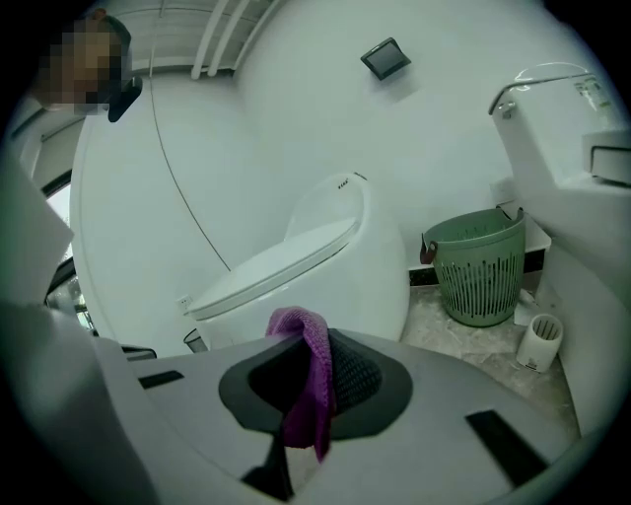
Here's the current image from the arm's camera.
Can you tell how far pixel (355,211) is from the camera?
415 mm
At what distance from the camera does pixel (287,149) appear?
946 mm
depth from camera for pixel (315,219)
562 mm
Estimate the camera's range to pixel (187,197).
748 mm
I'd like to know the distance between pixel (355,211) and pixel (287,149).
895 mm
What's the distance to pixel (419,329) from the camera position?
452 mm
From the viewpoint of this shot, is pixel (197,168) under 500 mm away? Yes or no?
no
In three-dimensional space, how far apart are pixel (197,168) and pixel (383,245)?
1251 mm
